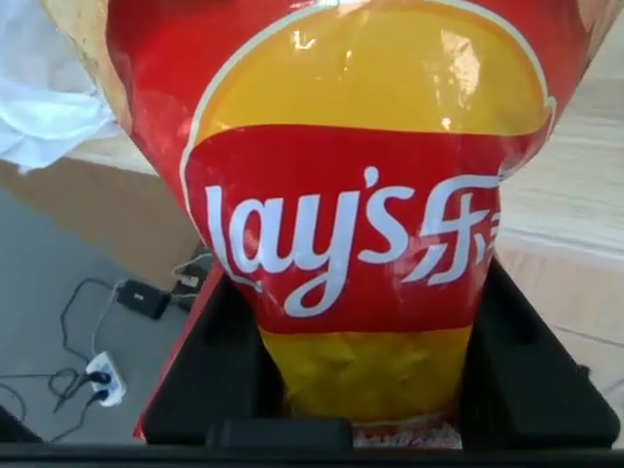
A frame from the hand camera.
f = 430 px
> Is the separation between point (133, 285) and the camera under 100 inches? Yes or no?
Yes.
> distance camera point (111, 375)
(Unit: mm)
Somewhere near 1554 millimetres.
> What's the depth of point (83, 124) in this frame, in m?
About 0.420 metres.
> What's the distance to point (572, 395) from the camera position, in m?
It's roughly 0.069 metres from the lens.
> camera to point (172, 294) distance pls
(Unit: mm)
It's roughly 1576 millimetres from the lens.
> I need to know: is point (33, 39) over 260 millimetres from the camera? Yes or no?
Yes.
